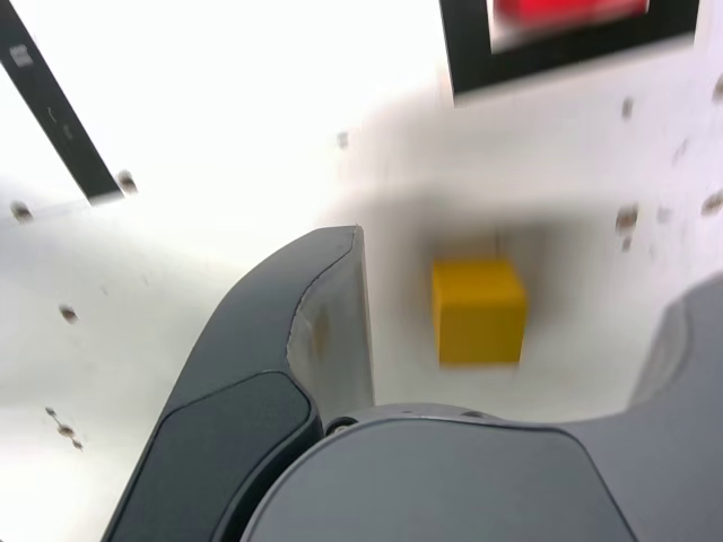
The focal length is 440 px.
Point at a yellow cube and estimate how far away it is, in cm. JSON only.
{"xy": [478, 312], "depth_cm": 20.5}
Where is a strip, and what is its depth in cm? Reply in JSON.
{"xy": [51, 114], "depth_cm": 20.4}
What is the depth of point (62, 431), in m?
0.326
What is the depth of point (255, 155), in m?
0.210
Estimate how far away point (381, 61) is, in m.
0.187
